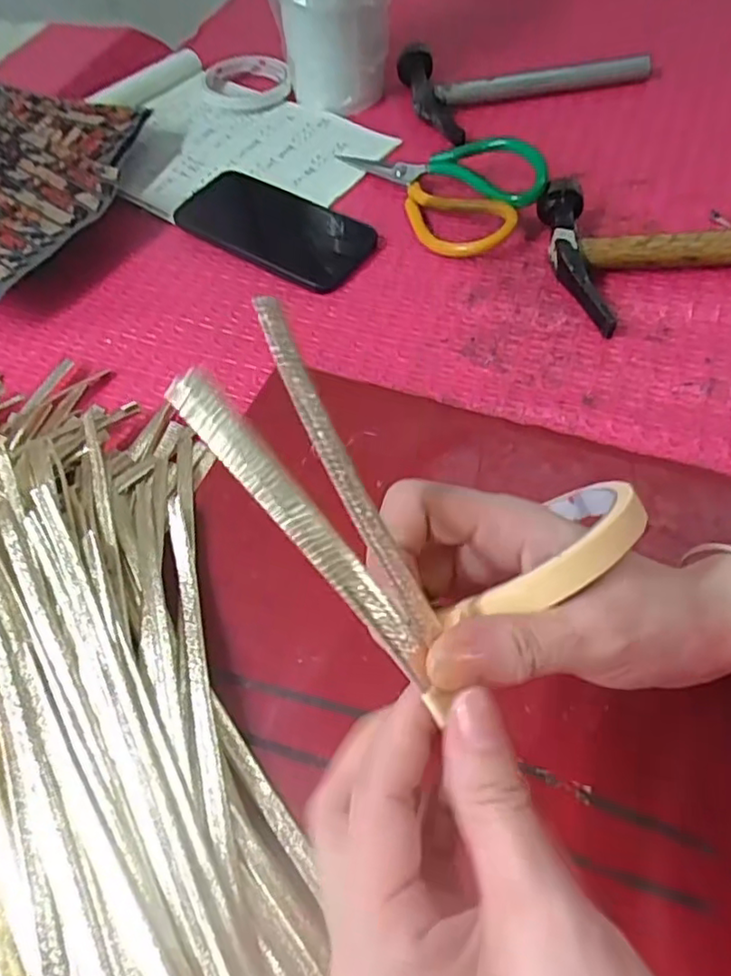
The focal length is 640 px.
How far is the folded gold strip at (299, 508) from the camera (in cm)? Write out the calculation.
Edges: (256, 300), (425, 690)
Actual size: about 10.9 cm
Size in pixels = sqrt((425 - 256)^2 + (690 - 300)^2) = 425 px
Distance from the camera = focal length * actual size / size in pixels = 640 * 10.9 / 425 = 16.4 cm
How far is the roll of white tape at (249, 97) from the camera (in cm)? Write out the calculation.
Edges: (204, 84), (291, 84)
Actual size: about 8.6 cm
Size in pixels = 291 - 204 = 87 px
Distance from the camera = focal length * actual size / size in pixels = 640 * 8.6 / 87 = 63.3 cm
